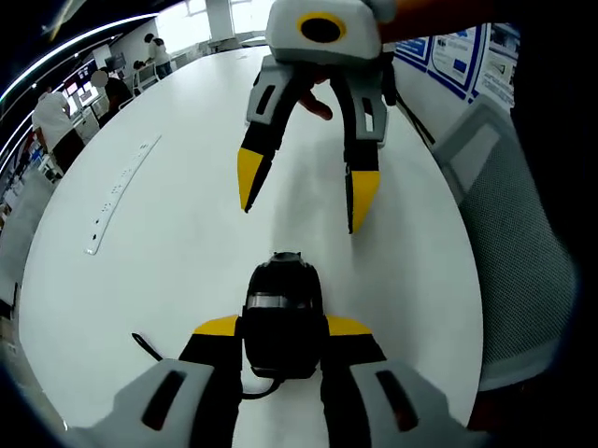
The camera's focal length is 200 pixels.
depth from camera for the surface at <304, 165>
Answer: About 26.3 centimeters.
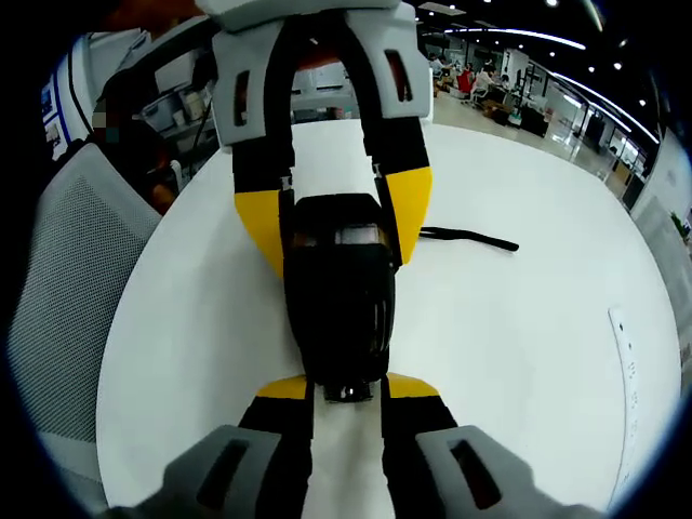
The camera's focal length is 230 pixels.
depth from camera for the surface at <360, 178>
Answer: About 25.1 centimeters.
